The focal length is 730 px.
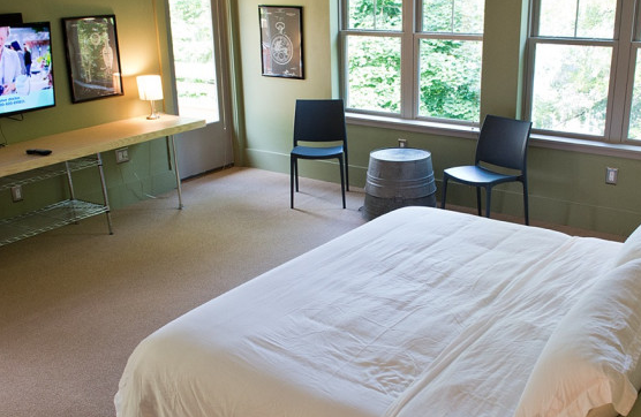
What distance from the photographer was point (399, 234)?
366cm

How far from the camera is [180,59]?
6645 millimetres

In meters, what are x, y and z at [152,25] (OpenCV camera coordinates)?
(-1.39, -1.52, 6.25)

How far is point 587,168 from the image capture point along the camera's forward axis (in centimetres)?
528

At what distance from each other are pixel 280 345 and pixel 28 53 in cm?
362

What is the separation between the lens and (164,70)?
21.1 ft

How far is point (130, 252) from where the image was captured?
5.25 metres

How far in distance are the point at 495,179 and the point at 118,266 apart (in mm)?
2675

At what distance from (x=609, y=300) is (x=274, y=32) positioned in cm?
506

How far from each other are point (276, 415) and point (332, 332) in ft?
1.56

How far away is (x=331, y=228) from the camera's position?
5.60m

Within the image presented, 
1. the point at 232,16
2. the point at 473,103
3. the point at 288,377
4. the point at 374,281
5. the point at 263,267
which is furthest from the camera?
the point at 232,16

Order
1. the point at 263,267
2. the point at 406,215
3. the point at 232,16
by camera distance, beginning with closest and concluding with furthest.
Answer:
the point at 406,215
the point at 263,267
the point at 232,16

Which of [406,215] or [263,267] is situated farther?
[263,267]

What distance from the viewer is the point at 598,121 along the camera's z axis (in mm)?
5292

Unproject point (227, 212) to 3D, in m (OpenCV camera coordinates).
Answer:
(-0.76, 0.03, 6.04)

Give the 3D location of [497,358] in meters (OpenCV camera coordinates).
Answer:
(0.60, 0.51, 2.45)

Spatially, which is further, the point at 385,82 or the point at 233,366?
the point at 385,82

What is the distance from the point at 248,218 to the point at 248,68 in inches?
71.0

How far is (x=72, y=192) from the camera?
19.0ft

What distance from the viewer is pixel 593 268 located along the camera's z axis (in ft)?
10.1

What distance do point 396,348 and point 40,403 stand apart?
1862 millimetres

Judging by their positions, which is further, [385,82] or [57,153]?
[385,82]
